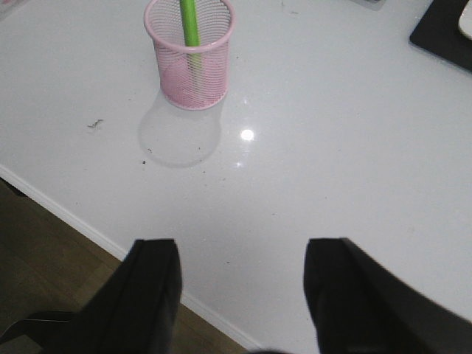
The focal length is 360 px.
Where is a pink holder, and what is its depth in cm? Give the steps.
Pixel: (192, 71)
Opposite edges: (155, 54), (227, 54)
Apparent size = 227 - 155 = 72 px
Physical size ≈ 7.2 cm
Depth = focal length × physical size / apparent size = 360 × 7.2 / 72 = 36.0 cm
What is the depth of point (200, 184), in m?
0.384
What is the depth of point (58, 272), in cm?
106.0
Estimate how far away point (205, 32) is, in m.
0.402
